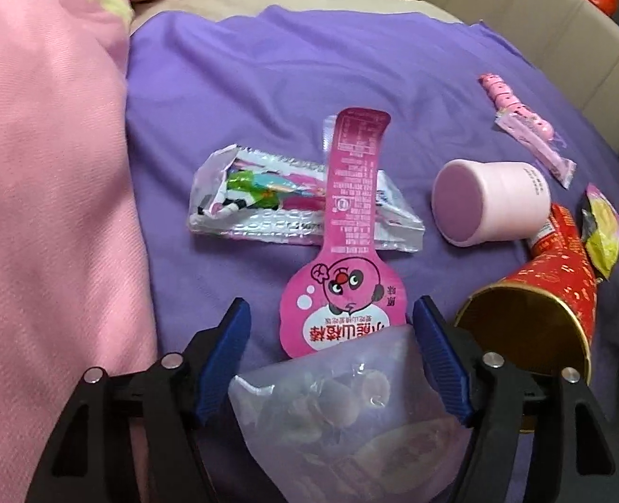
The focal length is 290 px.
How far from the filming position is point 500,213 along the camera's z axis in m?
0.13

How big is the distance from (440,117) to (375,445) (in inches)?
9.82

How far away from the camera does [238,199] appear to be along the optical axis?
11.8cm

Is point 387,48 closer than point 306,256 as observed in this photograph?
No

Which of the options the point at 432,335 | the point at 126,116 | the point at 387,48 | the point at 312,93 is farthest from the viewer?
the point at 387,48

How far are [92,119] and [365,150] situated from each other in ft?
0.40

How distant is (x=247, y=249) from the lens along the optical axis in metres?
0.13

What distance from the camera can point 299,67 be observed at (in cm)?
21.4

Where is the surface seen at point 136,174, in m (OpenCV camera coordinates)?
(-0.097, -0.041, 0.137)

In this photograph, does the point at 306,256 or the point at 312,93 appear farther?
the point at 312,93

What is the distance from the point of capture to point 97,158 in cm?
9.4

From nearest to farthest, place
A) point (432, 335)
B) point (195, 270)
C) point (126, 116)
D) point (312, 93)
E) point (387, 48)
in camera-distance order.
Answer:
point (432, 335), point (195, 270), point (126, 116), point (312, 93), point (387, 48)

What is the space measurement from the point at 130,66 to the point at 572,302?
34.3 centimetres

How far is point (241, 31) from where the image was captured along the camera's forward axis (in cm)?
24.3

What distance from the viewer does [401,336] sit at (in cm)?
9.8

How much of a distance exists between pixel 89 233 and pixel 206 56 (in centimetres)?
18.7

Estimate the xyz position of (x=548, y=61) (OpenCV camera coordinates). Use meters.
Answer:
(0.669, -0.528, 0.469)

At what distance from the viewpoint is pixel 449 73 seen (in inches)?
11.13

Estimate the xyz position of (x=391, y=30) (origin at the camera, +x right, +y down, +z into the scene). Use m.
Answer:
(0.119, -0.334, 0.333)

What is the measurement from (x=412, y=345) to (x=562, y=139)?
1.413 ft

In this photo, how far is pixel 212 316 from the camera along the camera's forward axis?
0.11 metres

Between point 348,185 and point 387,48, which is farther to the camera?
point 387,48

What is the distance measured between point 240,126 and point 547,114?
486 mm
